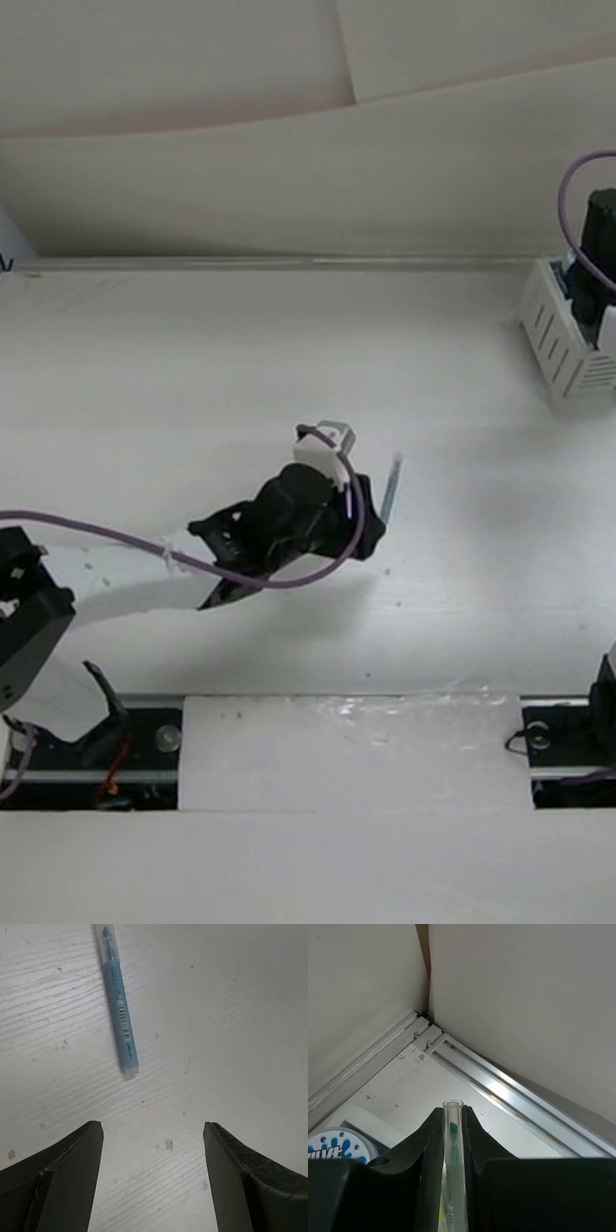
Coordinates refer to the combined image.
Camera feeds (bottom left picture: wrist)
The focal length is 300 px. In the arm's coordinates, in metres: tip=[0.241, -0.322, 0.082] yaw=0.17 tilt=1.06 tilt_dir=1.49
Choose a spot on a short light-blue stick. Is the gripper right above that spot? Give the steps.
Short light-blue stick: at (117, 1001)
Where the gripper would land: (114, 1128)
Error right in the image ≈ -0.001 m
Error up in the image ≈ 0.089 m
Image right, in the arm's axes = (cos(yaw), sin(yaw)) = (cos(0.17), sin(0.17)) = (0.986, 0.169)
Image up, in the arm's axes = (-sin(yaw), cos(yaw)) = (-0.169, 0.986)
Move = error right * image right + error up * image up = -0.001 * (0.986, 0.169) + 0.089 * (-0.169, 0.986) = (-0.016, 0.088) m
New position = tip + move = (0.241, -0.322) + (-0.016, 0.088) = (0.225, -0.234) m
Distance to move = sqrt((-0.016)^2 + 0.088^2) = 0.089 m
Lined up (within 0.02 m)? 0.089 >= 0.02, so no
